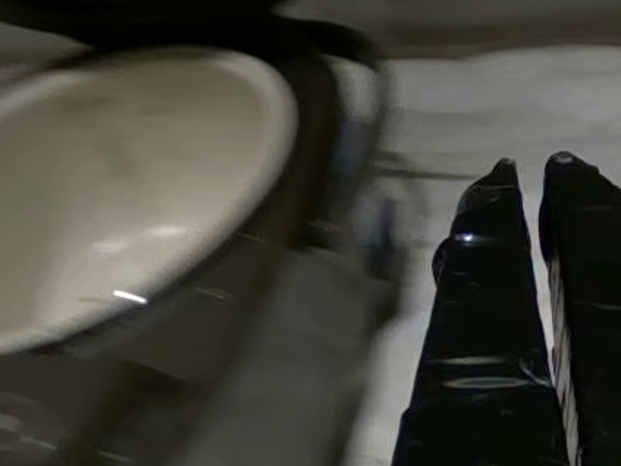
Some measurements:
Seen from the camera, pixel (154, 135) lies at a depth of 60.7 cm.
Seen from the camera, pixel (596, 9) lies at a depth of 69.9 cm.
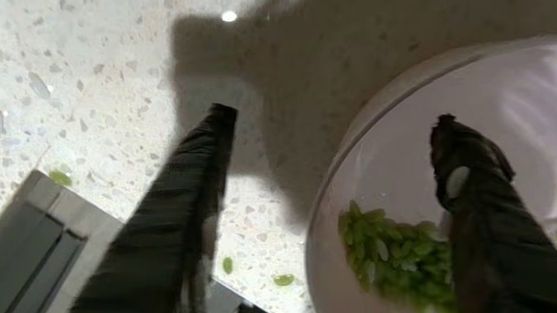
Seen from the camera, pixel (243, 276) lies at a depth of 19.6 cm.
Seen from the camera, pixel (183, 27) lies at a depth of 15.5 cm.
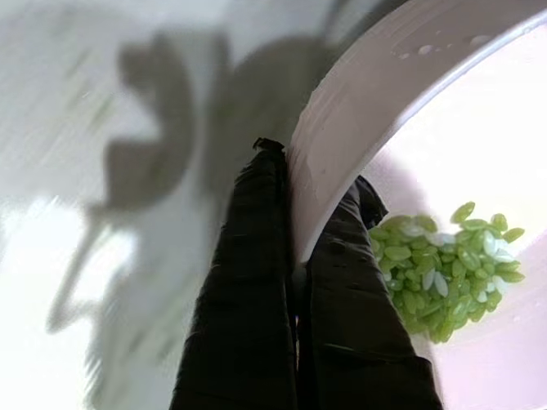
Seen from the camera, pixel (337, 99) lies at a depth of 12.0 cm.
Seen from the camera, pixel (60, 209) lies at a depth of 35.7 cm.
